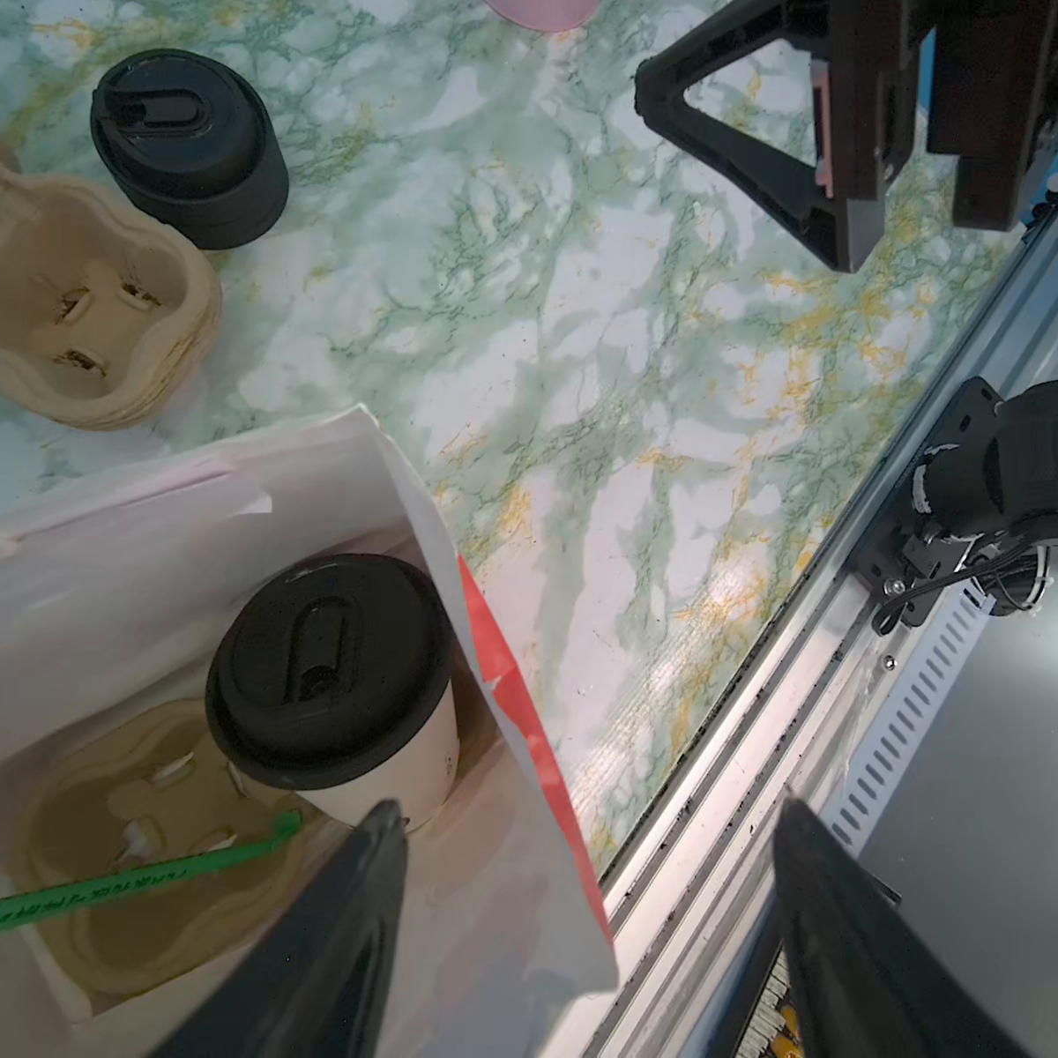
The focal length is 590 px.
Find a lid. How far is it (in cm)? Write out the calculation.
Position in the image: (330, 670)
Opposite edges: (256, 594), (405, 743)
Span in the image = √((405 − 256)² + (743 − 594)²) = 211 px
Real span ≈ 7.3 cm
Distance from the camera = focal length × real span / span in the image = 590 × 7.3 / 211 = 20.4 cm
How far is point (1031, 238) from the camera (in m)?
0.536
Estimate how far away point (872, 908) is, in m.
0.071
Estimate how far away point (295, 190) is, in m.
0.380
